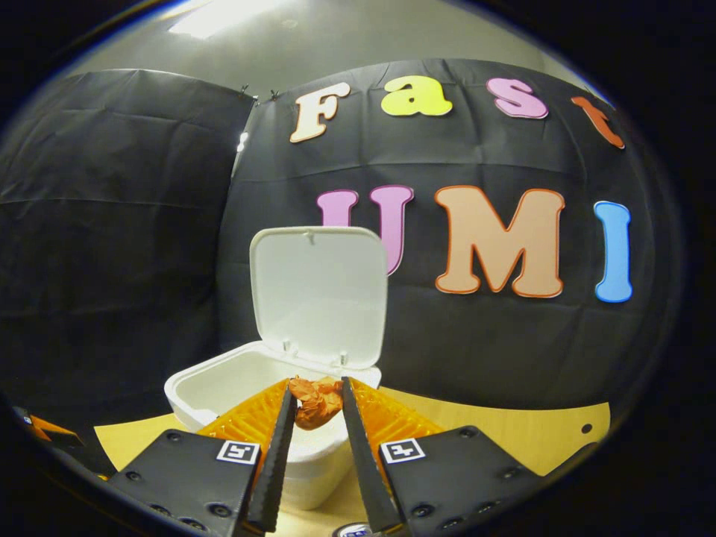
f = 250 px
measured depth of the point at (445,140): 60 cm
depth difference (the point at (134,233) farther than the point at (290,283)): 27 cm
dist the point at (134,233) to the point at (290,283): 76 cm
deeper object, the point at (359,259) vs the point at (442,304): the point at (442,304)
the point at (497,394)/the point at (346,335) farther from lens: the point at (497,394)
distance between the point at (445,140) and the point at (346,335): 66 cm
